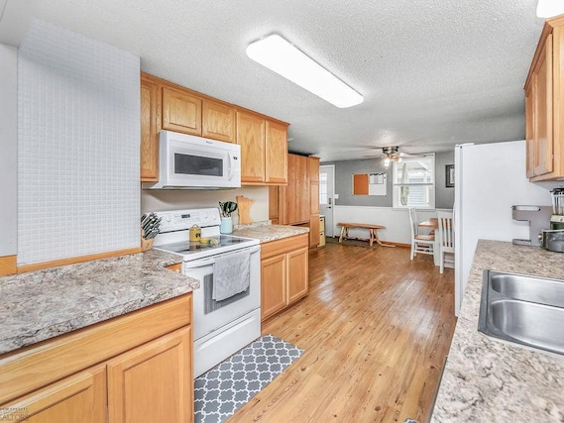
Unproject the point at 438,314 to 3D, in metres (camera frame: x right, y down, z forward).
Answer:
(1.62, 1.07, 2.86)

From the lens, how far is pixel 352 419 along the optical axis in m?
1.57

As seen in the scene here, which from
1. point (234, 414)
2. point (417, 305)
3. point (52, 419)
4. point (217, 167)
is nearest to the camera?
point (52, 419)

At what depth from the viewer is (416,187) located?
6.28 m

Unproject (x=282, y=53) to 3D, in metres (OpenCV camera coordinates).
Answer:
(0.01, -0.95, 1.68)

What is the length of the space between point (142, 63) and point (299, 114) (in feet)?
5.34

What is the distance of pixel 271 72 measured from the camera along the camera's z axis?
79.8 inches

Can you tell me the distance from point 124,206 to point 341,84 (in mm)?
1775

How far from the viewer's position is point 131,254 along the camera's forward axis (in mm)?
1808

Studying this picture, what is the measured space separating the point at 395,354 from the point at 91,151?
8.34 feet

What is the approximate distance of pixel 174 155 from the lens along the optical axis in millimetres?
2124

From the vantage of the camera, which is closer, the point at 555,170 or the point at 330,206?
the point at 555,170

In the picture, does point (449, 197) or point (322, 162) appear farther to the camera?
point (322, 162)

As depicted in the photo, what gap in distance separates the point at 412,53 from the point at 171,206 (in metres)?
2.22

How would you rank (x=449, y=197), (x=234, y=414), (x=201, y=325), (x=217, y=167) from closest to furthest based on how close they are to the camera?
1. (x=234, y=414)
2. (x=201, y=325)
3. (x=217, y=167)
4. (x=449, y=197)

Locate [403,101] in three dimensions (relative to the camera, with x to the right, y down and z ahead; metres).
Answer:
(1.16, -1.04, 2.62)

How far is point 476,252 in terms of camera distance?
2.03 metres

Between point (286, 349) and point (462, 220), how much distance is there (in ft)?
6.58

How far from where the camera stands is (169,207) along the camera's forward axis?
2542mm

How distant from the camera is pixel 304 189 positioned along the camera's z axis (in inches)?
218

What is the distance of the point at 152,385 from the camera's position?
1247 millimetres

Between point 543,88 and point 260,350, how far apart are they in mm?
2516

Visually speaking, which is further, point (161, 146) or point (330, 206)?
point (330, 206)
